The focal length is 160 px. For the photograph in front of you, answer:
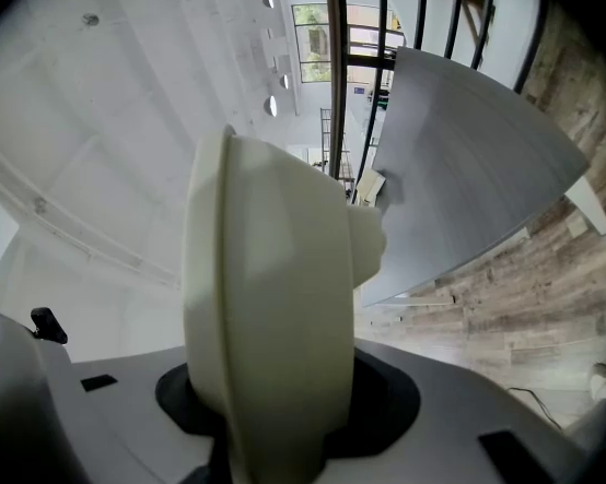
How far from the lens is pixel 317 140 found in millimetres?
5430

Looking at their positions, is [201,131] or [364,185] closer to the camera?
[364,185]

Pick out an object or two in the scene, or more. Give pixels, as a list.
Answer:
- telephone (263, 294)
- table (459, 184)

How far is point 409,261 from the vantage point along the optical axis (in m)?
0.54

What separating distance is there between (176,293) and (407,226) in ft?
10.42

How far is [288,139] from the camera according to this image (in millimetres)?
5447

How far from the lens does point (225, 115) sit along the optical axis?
133.71 inches

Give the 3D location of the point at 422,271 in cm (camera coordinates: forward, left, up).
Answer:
(44.4, -36.8, -8.4)

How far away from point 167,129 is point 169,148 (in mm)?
355

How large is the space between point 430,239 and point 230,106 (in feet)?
17.04

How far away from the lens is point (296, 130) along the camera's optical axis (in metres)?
5.46

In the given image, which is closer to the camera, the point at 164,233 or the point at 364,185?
the point at 364,185

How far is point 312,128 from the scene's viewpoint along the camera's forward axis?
5.46 meters

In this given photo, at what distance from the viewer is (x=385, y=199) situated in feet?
2.62

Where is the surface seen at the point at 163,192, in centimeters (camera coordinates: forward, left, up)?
(218.7, 233.3, 88.5)

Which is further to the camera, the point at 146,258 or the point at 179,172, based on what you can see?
the point at 179,172

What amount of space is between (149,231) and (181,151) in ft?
5.44

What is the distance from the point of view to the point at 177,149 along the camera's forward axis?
93.04 inches
